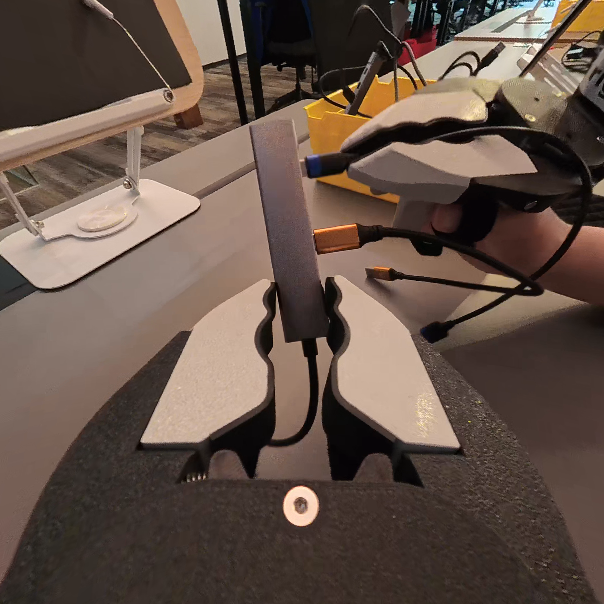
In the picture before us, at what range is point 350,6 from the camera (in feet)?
3.86

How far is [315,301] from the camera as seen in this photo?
0.437 ft

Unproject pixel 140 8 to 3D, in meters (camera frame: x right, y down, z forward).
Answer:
(-0.165, -0.300, 0.300)

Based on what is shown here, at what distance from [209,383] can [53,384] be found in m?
0.25

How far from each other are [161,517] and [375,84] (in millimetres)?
620

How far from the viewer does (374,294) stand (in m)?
0.30

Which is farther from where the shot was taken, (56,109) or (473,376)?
(56,109)

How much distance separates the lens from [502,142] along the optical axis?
0.15 metres

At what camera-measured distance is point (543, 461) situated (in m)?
0.19

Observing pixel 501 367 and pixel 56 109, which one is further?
pixel 56 109

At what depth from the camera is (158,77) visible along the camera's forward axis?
0.32 meters

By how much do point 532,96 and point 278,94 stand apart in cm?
402.3

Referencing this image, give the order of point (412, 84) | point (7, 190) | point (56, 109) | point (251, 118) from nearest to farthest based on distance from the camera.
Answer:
point (56, 109), point (7, 190), point (412, 84), point (251, 118)

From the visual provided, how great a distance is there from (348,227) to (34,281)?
376mm

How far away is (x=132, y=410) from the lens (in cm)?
6.9

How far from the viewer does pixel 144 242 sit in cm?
37.7

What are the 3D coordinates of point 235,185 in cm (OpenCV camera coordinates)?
(-10.7, -18.6, 46.8)

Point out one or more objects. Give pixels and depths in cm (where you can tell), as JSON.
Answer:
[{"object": "bench", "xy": [87, 349], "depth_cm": 26.8}, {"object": "blue-tipped cable", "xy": [323, 166]}, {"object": "hub", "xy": [286, 225], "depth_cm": 13.4}, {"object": "orange-tipped cable", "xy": [337, 238]}, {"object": "white stand", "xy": [99, 232], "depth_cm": 38.1}, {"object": "yellow bin", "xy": [337, 133]}]
